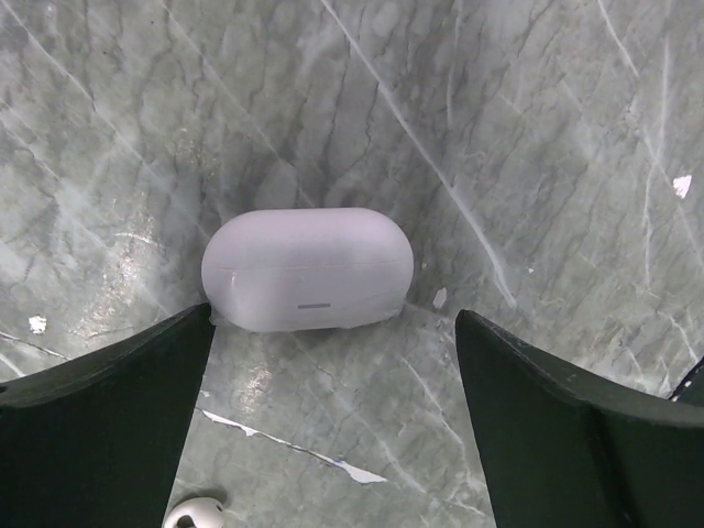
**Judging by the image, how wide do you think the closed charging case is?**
In reality, the closed charging case is 3.9 cm wide.

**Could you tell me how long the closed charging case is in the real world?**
At full length, the closed charging case measures close to 6.8 cm.

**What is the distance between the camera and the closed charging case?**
The range from the camera to the closed charging case is 13.1 cm.

